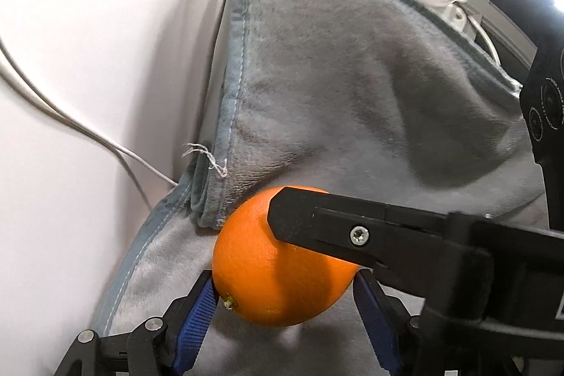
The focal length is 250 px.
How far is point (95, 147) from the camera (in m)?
0.099
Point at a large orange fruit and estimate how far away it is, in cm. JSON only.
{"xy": [274, 282], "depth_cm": 9.3}
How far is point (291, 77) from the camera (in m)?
0.145
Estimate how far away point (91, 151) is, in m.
0.097
